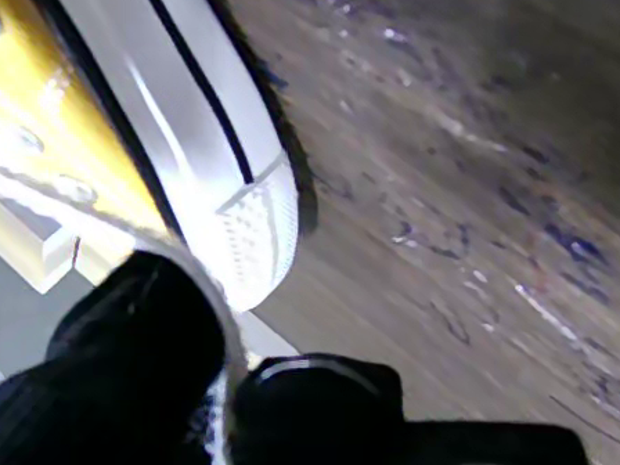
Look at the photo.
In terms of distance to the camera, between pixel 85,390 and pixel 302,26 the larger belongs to pixel 302,26.
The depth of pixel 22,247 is 536 millimeters.
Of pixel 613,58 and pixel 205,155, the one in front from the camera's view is pixel 613,58.
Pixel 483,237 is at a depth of 145 millimeters.
